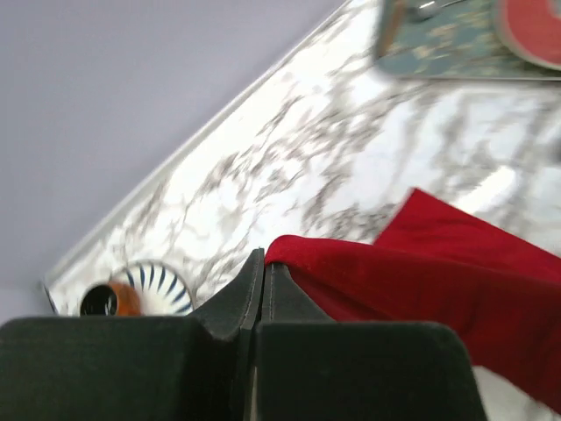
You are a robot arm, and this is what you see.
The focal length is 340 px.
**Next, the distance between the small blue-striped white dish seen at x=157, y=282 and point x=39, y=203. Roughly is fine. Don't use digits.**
Twenty-two centimetres.

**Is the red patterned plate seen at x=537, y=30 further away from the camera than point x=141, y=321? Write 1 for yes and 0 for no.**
1

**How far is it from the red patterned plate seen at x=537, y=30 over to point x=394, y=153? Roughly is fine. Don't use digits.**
Twenty-six centimetres.

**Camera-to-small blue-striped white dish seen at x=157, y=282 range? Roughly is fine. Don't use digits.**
Fifty-six centimetres.

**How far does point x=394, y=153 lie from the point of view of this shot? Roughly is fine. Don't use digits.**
Fifty-two centimetres.

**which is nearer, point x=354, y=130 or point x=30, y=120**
Point x=30, y=120.

